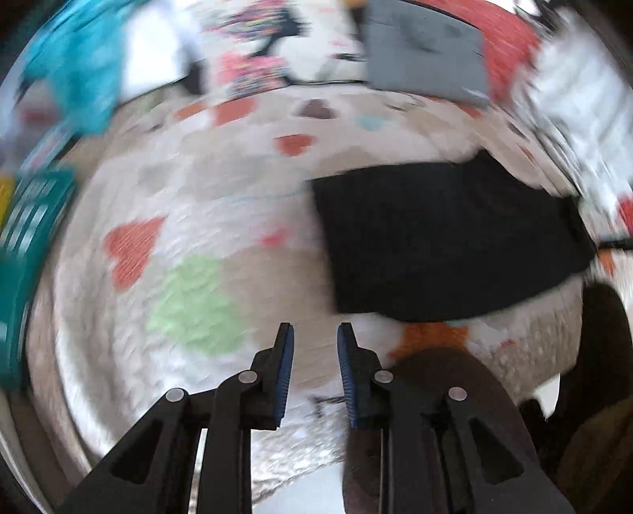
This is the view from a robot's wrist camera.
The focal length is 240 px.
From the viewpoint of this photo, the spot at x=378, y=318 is twenty centimetres away.
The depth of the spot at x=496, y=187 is twenty-six centimetres.
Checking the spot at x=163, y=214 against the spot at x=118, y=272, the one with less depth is the spot at x=118, y=272.
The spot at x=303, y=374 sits eighteen centimetres from the camera.
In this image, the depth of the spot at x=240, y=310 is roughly nineteen centimetres.
